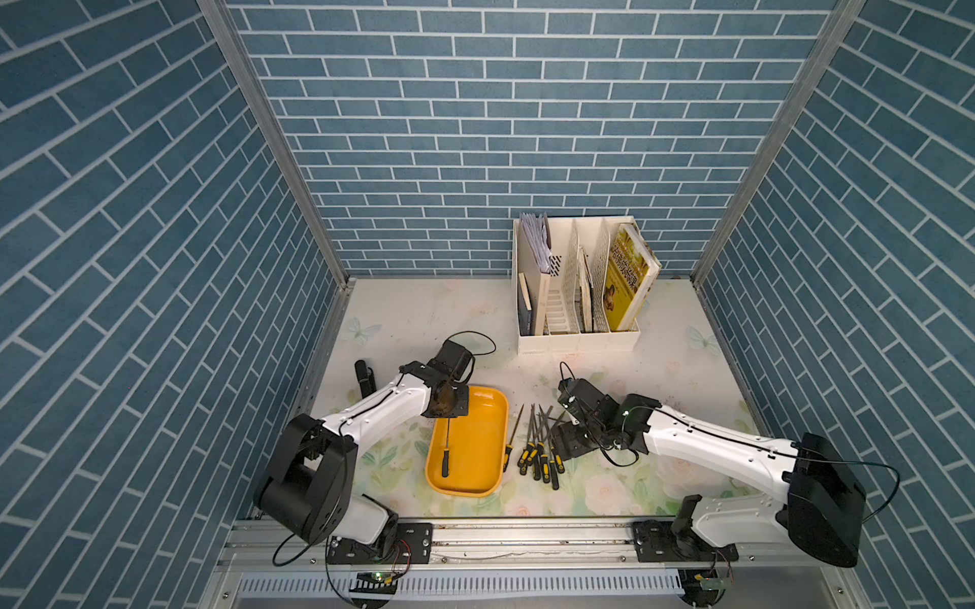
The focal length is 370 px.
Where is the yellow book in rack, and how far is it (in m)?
(633, 269), 0.941 m
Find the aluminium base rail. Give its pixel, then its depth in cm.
(575, 557), 74.1 cm
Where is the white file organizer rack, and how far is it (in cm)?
(574, 291), 103.2 cm
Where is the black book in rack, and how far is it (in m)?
(526, 317), 0.933 m
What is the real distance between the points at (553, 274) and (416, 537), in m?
0.774
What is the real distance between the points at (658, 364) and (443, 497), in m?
0.657
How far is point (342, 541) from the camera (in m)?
0.748
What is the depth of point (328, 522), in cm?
44.5
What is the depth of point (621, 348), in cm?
104.0
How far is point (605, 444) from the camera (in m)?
0.664
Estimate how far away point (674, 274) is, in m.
1.281
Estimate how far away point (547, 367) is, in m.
1.022
